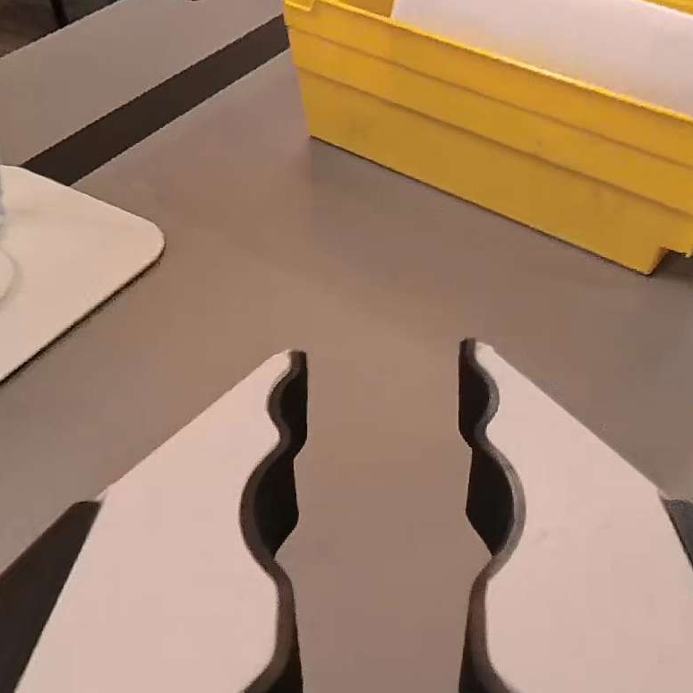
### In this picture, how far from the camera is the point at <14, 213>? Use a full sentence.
From the lens, the point at <14, 213> is about 480 mm away.

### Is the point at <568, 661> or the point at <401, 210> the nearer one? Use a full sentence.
Between the point at <568, 661> and the point at <401, 210>, the one more in the foreground is the point at <568, 661>.

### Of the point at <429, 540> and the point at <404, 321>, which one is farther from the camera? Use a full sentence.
Of the point at <404, 321> and the point at <429, 540>, the one farther from the camera is the point at <404, 321>.

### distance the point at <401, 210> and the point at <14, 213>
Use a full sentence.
The vector from the point at <401, 210> to the point at <14, 213> has a length of 244 mm.

